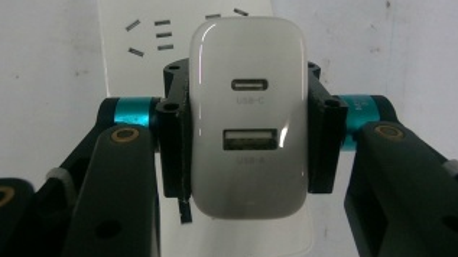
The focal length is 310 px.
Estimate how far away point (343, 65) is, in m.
0.188
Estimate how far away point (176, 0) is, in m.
0.155
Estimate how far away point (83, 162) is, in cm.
7.9
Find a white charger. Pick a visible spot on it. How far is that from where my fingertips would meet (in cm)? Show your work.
Where the fingertips would meet: pixel (238, 126), depth ≈ 11.2 cm
White charger: pixel (249, 62), depth ≈ 9.3 cm
Ahead = object depth - fingertip depth = 9.3 - 11.2 = -1.9 cm
Right of the fingertips ≈ 0.2 cm
Down from the fingertips ≈ -2.0 cm
Straight-line distance = sqrt(ahead^2 + right^2 + down^2) = sqrt((-1.9)^2 + 0.2^2 + (-2.0)^2) = 2.8 cm
